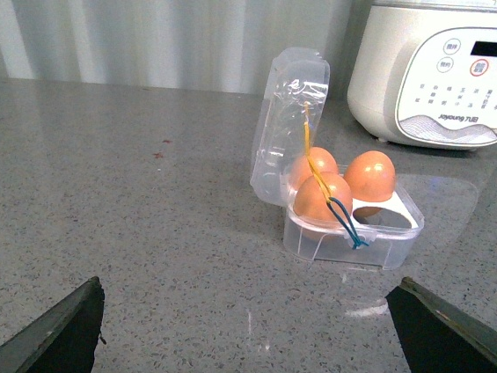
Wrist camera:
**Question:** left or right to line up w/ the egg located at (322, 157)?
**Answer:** right

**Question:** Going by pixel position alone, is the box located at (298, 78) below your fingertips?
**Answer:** no

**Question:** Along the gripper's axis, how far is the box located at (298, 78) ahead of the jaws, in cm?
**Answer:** around 16.0 centimeters

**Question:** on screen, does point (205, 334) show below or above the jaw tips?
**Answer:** below

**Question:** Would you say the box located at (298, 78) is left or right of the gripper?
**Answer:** right

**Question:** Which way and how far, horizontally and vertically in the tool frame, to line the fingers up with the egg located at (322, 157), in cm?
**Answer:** right: 7.9 centimeters, then down: 3.3 centimeters

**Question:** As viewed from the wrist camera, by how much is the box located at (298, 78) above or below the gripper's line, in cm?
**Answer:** up: 3.4 centimeters

